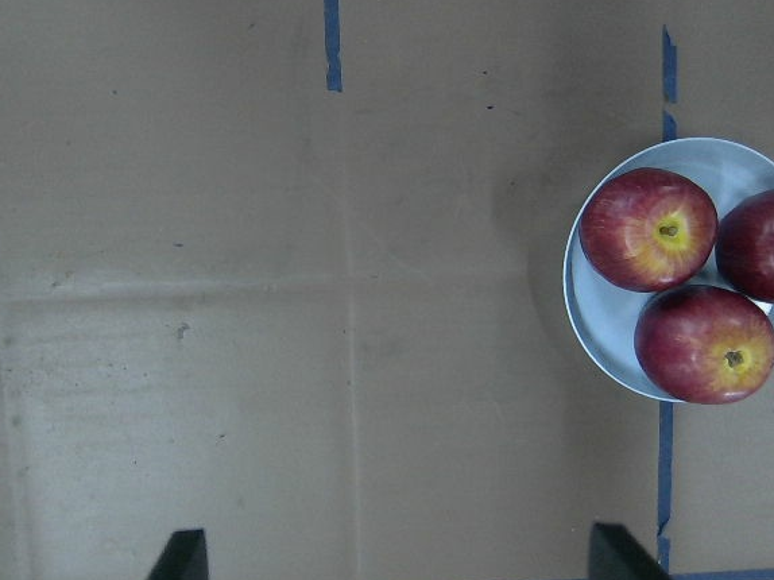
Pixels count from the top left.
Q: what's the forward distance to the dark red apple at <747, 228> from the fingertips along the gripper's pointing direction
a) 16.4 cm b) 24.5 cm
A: b) 24.5 cm
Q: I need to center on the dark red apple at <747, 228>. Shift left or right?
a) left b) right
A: b) right
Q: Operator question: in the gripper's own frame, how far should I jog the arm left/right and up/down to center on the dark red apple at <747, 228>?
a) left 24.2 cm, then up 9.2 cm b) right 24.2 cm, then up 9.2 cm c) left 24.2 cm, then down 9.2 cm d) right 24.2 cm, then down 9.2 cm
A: b) right 24.2 cm, then up 9.2 cm
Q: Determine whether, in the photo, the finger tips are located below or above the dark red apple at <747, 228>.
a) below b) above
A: a) below
